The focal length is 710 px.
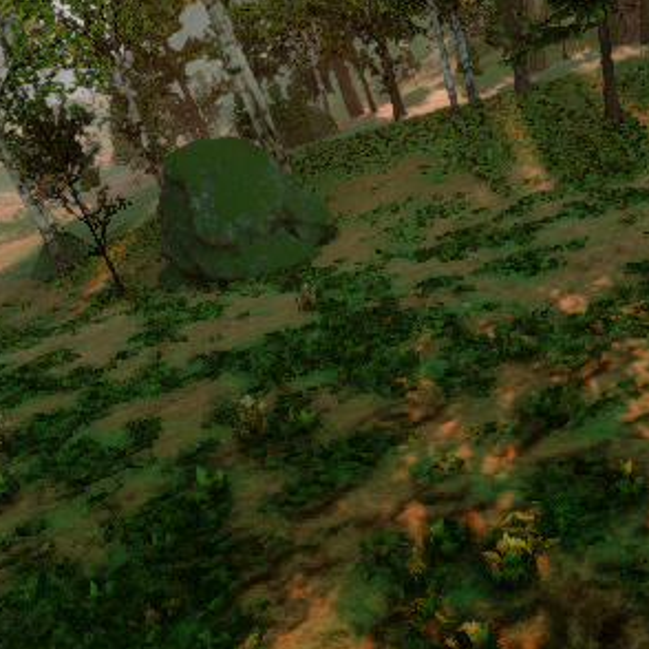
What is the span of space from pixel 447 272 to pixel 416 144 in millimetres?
14561

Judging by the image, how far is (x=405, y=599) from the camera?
7402mm

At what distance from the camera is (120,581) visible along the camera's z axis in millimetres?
9425

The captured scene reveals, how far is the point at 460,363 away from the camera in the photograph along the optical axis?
13.4 meters

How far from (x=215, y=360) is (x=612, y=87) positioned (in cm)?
2203

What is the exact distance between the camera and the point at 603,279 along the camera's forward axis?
1646 centimetres

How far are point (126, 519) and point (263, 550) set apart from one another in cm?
278

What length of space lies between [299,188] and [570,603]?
24.8 meters

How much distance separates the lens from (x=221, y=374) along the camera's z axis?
16.4m

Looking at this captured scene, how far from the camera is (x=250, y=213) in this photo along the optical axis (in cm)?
2835

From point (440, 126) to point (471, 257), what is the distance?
15.0m

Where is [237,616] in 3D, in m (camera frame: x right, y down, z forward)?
(-0.99, 3.38, 7.91)

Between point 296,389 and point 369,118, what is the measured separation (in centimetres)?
4451

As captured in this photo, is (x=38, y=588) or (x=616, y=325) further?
(x=616, y=325)

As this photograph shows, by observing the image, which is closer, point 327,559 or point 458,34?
point 327,559

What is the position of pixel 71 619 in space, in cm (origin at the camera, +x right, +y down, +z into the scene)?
(-310, 369, 876)

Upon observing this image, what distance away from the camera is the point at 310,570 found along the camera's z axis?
840 centimetres

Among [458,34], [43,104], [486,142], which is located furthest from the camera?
[43,104]

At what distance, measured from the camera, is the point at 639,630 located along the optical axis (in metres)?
5.93

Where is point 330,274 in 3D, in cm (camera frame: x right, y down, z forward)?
(30, -149, 2366)

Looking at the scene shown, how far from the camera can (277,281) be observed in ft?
81.1

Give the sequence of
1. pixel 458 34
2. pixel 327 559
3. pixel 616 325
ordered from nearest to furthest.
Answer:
pixel 327 559, pixel 616 325, pixel 458 34

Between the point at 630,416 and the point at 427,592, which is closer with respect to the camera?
the point at 427,592
